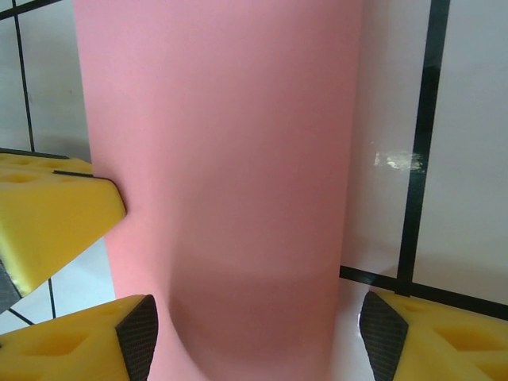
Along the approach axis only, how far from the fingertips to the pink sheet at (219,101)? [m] 0.021 metres
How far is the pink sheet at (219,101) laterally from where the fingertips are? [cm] left: 1.2 centimetres
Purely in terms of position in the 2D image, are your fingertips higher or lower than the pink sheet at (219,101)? lower
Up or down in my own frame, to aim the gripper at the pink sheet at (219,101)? up
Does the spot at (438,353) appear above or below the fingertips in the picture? below
